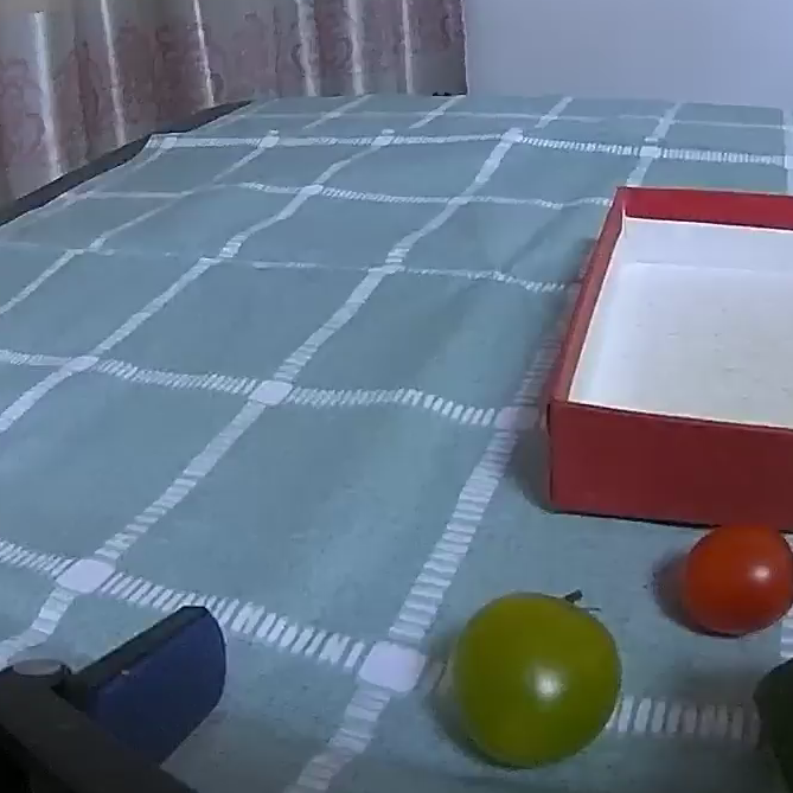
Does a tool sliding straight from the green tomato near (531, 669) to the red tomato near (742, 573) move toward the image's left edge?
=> No
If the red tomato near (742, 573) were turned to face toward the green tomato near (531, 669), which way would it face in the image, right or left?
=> Left
